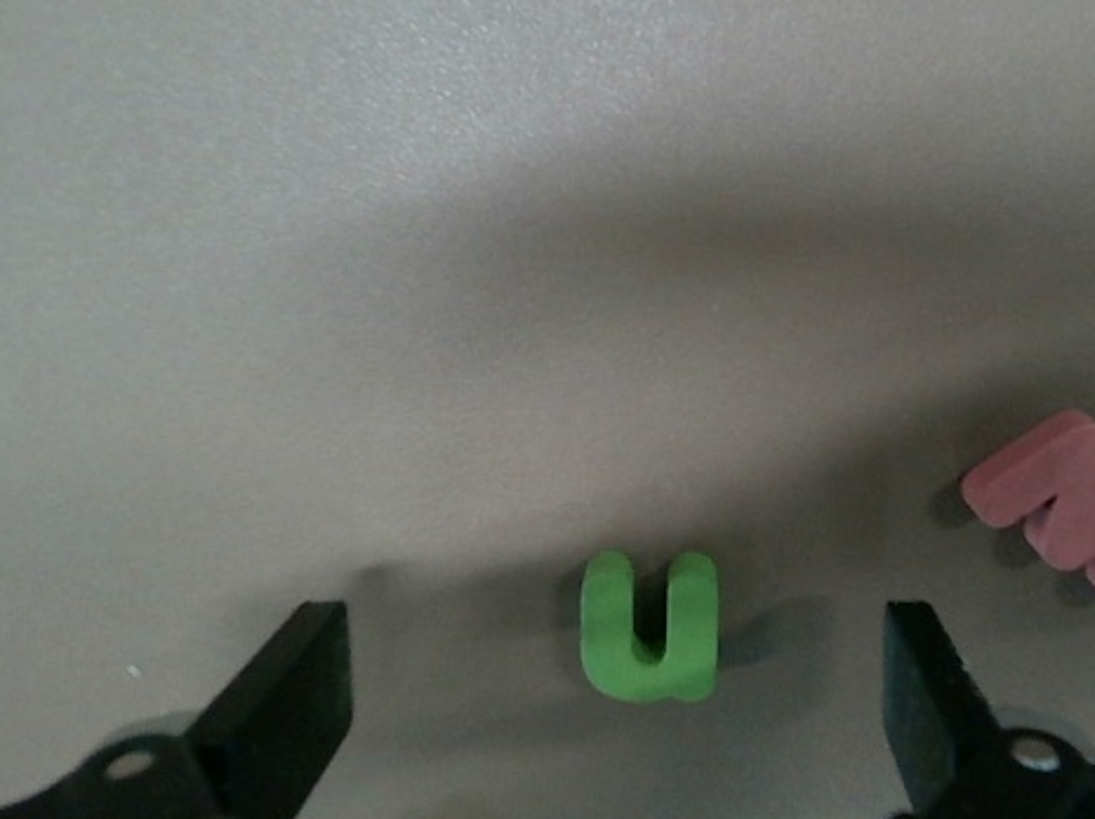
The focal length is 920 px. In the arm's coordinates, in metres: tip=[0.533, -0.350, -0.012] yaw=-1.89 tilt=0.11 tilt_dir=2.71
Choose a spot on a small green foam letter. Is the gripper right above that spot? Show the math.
Small green foam letter: at (693, 638)
Going straight down, the gripper lands at: (618, 621)
Error right in the picture ~ 0.013 m
Error up in the picture ~ 0.001 m
Picture right, in the arm's axes = (cos(yaw), sin(yaw)) = (cos(-1.89), sin(-1.89)) = (-0.314, -0.949)
Picture up, in the arm's axes = (-sin(yaw), cos(yaw)) = (0.949, -0.314)
Move = error right * picture right + error up * picture up = 0.013 * (-0.314, -0.949) + 0.001 * (0.949, -0.314) = (-0.003, -0.013) m
New position = tip + move = (0.533, -0.350) + (-0.003, -0.013) = (0.530, -0.363) m
Distance to move = sqrt((-0.003)**2 + (-0.013)**2) = 0.013 m
Lined up (within 0.02 m)? 0.013 < 0.02, so yes
